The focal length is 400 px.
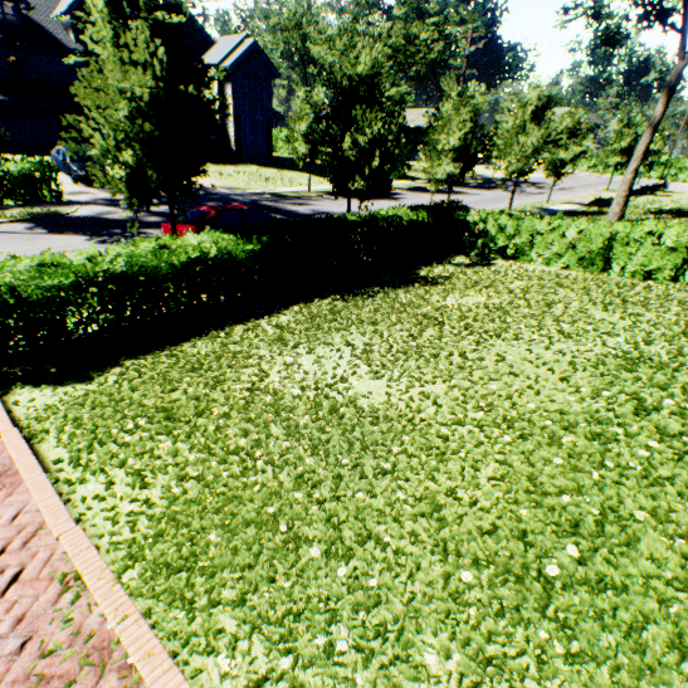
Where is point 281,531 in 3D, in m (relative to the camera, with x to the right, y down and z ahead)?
(-0.60, 1.78, 3.78)

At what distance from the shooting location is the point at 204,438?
518cm

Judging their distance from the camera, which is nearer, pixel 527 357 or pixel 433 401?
pixel 433 401

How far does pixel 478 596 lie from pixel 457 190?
122 feet

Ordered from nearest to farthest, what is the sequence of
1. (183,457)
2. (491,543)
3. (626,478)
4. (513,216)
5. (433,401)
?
(491,543), (626,478), (183,457), (433,401), (513,216)

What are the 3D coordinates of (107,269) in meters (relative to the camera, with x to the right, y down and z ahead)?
(-4.40, -1.37, 7.44)

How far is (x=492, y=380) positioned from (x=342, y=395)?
236cm

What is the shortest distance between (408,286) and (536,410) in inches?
266

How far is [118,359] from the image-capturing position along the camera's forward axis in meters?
7.43

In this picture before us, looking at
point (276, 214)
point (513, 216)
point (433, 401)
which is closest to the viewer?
point (433, 401)

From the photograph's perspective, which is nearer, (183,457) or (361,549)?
(361,549)

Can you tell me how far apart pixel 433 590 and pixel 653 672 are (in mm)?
1363

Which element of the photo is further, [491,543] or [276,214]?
[276,214]

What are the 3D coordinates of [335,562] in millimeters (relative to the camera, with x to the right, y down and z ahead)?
(-76, 1891, 3450)

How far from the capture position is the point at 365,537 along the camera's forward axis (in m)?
3.71

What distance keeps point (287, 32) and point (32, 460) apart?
3379 inches

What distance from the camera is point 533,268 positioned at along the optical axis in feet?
43.0

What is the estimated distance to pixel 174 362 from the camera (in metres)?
7.13

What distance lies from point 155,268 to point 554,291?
9.74m

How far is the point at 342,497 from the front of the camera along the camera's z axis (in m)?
4.16

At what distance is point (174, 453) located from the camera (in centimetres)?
482

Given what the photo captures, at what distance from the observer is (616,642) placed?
253cm

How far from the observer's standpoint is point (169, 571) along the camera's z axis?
11.2 feet
